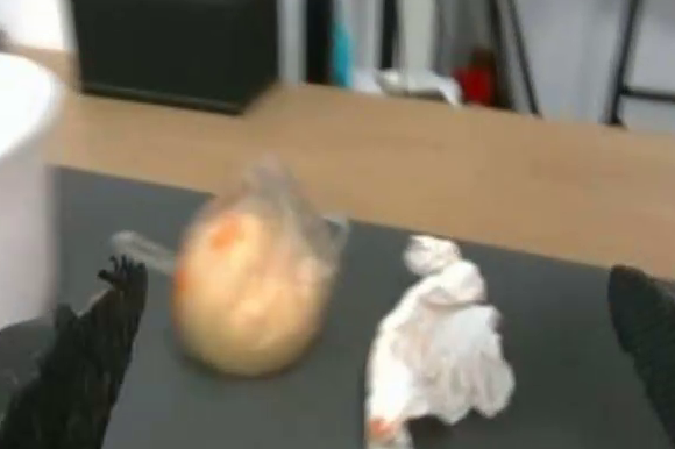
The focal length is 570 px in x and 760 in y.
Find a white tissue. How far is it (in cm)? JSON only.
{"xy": [435, 358], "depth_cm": 27.4}
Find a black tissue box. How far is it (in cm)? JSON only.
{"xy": [175, 41], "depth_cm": 60.8}
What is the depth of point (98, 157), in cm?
51.6
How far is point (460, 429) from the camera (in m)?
0.276
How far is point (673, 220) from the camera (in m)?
0.435
